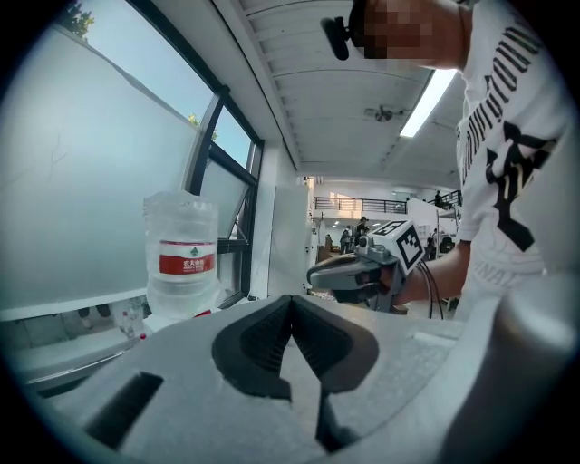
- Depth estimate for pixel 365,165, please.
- 2.68 metres
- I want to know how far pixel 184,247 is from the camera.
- 0.35 metres
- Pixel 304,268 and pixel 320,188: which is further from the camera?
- pixel 320,188
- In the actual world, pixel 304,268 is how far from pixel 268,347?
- 1.67 metres
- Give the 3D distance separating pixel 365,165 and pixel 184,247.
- 3.43 metres
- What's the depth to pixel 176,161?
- 0.74 metres
